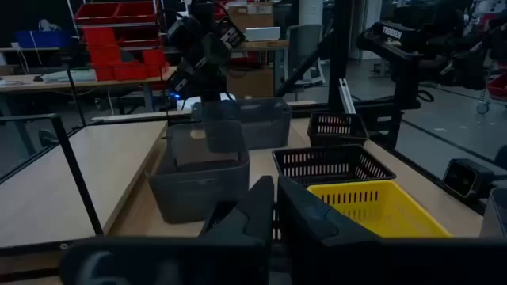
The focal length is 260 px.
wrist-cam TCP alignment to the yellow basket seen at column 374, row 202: 14.4 cm right, 12.9 cm down
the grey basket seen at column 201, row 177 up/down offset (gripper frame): 9.4 cm down
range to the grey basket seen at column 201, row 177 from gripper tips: 22.8 cm
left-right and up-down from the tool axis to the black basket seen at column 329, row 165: 11.9 cm right, 13.0 cm down
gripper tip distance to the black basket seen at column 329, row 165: 35.9 cm
